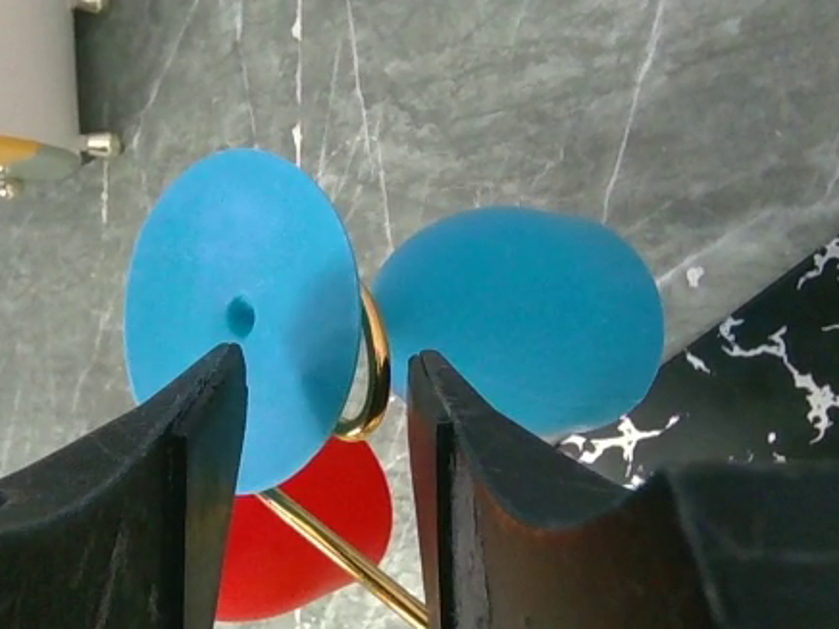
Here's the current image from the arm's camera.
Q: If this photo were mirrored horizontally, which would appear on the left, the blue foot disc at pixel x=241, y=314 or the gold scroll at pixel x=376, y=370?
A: The gold scroll.
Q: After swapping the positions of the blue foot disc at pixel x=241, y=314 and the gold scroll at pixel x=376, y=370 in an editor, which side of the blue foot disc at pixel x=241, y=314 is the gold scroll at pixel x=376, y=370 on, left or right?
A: Left.
